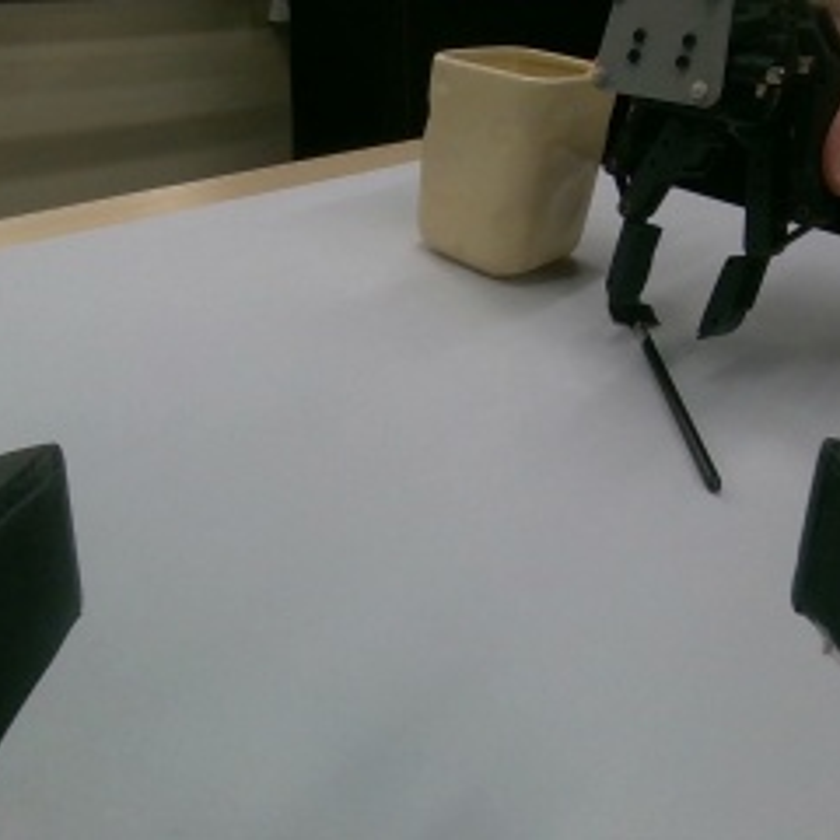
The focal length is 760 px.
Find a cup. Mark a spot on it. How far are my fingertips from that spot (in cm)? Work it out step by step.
Where the fingertips would meet: at (430, 464), depth ≈ 11.2 cm
Cup: at (512, 159), depth ≈ 39.5 cm
Ahead = object depth - fingertip depth = 39.5 - 11.2 = 28.3 cm
Right of the fingertips ≈ 7.0 cm
Down from the fingertips ≈ -14.3 cm
Total distance = √(ahead² + right² + down²) = √(28.3² + 7.0² + (-14.3)²) = 32.5 cm
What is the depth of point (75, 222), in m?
0.519
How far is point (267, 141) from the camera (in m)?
1.837
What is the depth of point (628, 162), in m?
0.352
